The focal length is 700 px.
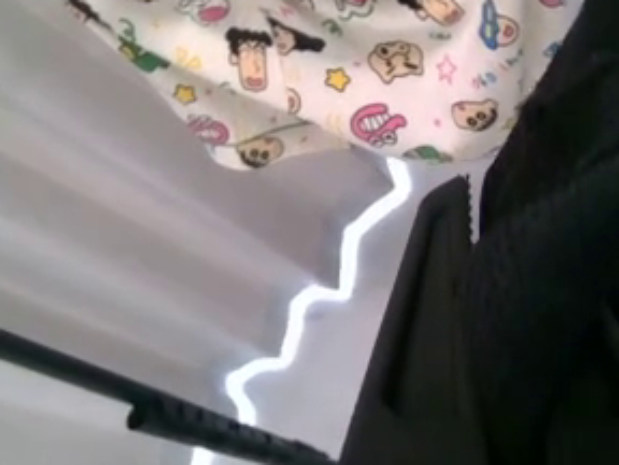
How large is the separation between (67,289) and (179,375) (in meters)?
0.31

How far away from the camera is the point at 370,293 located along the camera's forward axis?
1.51 meters

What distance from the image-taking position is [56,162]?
43.93 inches

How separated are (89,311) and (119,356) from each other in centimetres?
11.5

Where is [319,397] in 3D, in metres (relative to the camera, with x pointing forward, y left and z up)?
(1.489, -0.026, -0.343)

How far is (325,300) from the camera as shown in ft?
5.17

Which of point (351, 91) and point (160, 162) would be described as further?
point (160, 162)

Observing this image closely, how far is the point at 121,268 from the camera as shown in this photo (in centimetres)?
124.8

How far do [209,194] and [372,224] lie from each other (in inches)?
16.80

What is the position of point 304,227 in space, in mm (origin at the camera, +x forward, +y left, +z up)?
(1455, 5, 12)

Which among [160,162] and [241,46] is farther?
[160,162]

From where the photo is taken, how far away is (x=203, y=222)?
4.285ft

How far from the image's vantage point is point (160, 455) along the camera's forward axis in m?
1.43

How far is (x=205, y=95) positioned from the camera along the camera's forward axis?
753 mm

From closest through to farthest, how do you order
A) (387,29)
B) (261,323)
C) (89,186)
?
(387,29), (89,186), (261,323)

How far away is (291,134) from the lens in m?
0.80

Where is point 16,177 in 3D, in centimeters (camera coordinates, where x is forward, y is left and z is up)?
(109.0, 41.7, 8.0)

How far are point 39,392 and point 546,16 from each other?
1.01 m

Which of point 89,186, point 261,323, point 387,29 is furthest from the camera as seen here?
point 261,323

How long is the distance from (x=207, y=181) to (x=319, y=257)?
1.131 ft

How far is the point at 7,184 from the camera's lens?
108.4 centimetres

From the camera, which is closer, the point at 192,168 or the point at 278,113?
the point at 278,113

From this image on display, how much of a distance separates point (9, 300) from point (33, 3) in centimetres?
44.8
